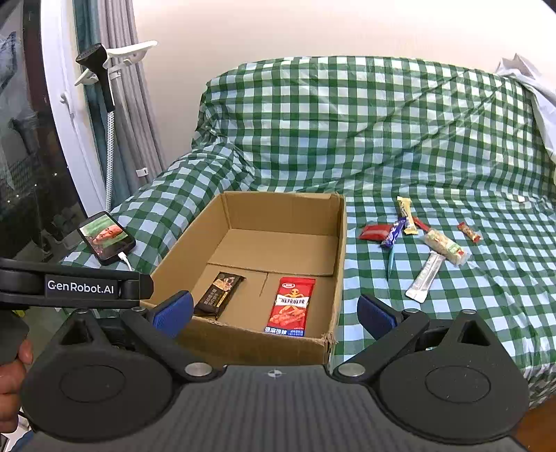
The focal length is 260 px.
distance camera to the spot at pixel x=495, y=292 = 38 centimetres
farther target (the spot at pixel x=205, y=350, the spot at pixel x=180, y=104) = the spot at pixel x=180, y=104
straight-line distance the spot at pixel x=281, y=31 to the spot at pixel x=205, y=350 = 99 centimetres
